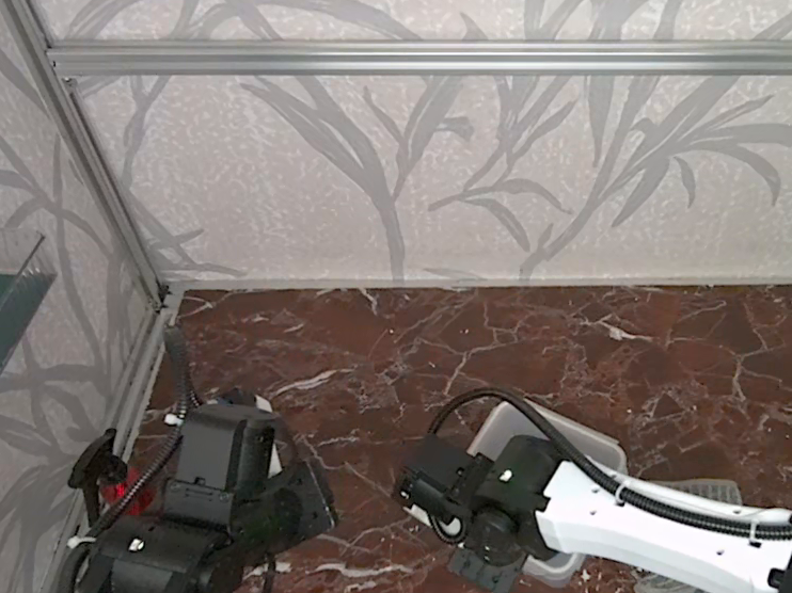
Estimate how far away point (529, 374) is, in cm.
112.6
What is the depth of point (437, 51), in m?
0.959
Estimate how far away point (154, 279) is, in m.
1.240
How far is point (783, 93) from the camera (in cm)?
102.8
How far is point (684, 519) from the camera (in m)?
0.535
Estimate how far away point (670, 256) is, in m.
1.241
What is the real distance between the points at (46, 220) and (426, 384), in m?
0.529
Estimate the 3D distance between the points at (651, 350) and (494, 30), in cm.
49.3
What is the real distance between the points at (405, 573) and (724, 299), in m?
0.643
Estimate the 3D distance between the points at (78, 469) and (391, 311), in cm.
50.9
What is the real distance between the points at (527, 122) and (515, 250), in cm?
22.4
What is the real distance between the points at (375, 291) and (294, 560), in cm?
44.5
